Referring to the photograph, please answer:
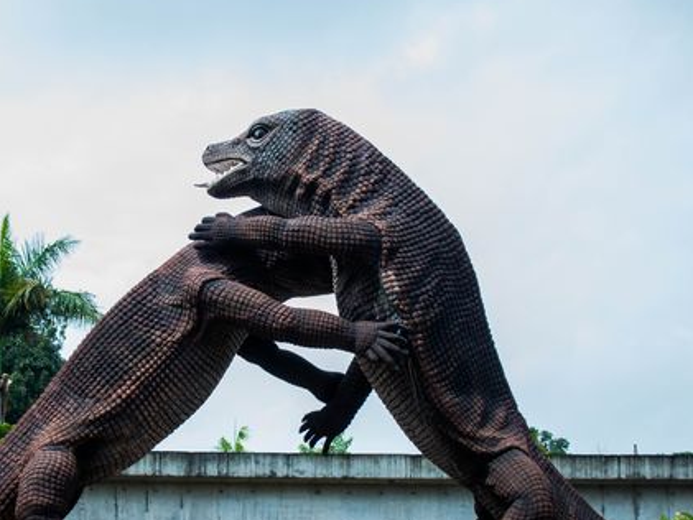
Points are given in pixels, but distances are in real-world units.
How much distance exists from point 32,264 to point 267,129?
2031 centimetres

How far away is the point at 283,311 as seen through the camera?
786cm

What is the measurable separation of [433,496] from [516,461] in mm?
7801

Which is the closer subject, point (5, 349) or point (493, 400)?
point (493, 400)

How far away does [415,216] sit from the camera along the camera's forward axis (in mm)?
8277

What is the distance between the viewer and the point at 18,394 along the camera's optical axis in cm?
3447

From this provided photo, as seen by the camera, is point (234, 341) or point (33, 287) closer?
point (234, 341)

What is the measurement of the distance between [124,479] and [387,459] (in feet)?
9.07

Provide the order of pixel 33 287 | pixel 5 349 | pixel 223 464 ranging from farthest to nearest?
pixel 5 349 > pixel 33 287 > pixel 223 464

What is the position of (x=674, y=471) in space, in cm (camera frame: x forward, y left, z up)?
(1533, -338, -219)

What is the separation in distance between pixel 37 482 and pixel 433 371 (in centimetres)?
221

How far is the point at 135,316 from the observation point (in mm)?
8083

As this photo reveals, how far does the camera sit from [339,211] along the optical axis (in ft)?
27.2

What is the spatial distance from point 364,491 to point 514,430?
7.59 metres

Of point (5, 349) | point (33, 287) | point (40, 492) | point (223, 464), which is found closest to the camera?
point (40, 492)

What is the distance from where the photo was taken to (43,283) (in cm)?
2796

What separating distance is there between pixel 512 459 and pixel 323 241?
1558 mm

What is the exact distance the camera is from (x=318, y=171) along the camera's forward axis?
8439 millimetres

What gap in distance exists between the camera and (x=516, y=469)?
7.80m

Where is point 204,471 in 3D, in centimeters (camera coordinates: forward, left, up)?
(1513, 147, -220)

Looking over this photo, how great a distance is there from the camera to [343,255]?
318 inches

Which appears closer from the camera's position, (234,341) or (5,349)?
(234,341)

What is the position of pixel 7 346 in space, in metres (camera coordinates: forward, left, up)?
(34.56, 8.12, -2.07)
